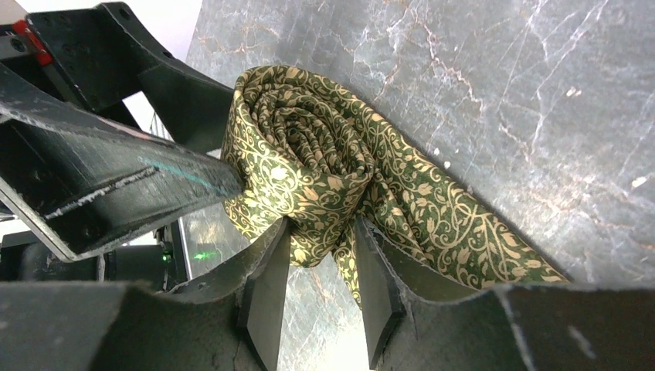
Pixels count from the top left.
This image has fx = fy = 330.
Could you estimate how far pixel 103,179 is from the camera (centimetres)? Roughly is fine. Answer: About 14 cm
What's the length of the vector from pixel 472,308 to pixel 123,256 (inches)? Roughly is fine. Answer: About 16 in
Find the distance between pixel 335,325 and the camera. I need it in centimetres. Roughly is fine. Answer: About 17 cm
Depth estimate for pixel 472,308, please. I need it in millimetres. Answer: About 39 mm
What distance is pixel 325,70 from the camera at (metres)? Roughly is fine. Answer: About 0.20 m
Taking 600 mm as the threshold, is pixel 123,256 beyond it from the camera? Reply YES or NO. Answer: NO
